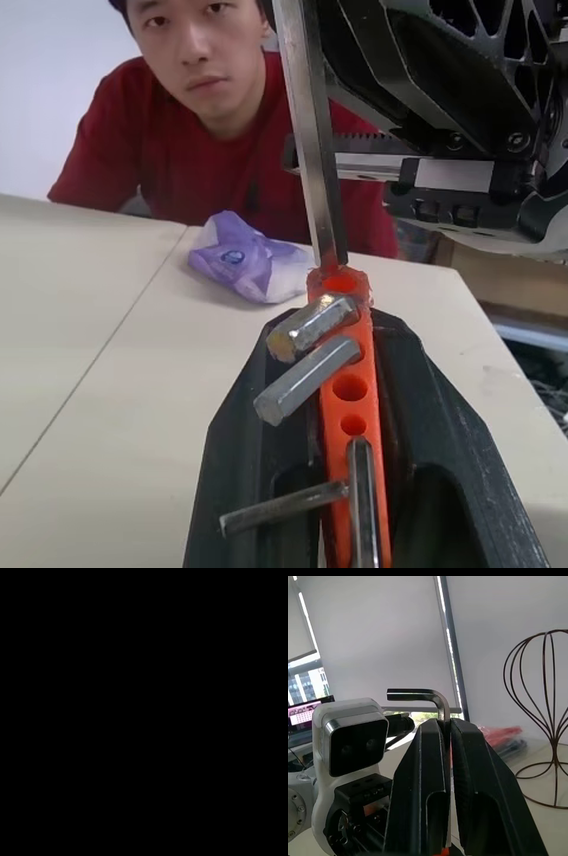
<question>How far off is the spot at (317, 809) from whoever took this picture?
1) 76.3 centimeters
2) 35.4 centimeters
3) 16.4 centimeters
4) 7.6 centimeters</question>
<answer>3</answer>
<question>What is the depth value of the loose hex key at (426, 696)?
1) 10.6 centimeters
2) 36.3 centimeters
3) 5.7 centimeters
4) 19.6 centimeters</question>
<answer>1</answer>
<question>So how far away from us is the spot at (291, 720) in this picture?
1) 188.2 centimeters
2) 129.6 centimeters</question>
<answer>2</answer>
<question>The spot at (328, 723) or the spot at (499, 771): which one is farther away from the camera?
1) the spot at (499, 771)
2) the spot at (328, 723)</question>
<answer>2</answer>
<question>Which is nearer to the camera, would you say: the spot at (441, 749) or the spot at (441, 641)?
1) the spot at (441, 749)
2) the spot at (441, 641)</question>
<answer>1</answer>
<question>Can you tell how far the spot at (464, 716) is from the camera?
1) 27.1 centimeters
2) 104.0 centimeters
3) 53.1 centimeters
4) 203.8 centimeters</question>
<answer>2</answer>
